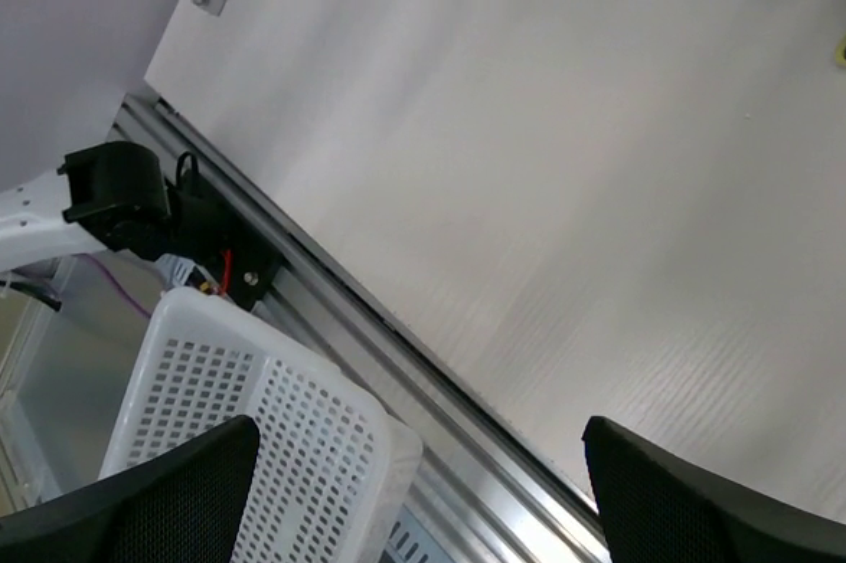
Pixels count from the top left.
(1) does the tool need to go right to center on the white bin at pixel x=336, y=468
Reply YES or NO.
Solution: NO
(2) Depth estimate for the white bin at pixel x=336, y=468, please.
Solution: It's about 48.1 cm away.
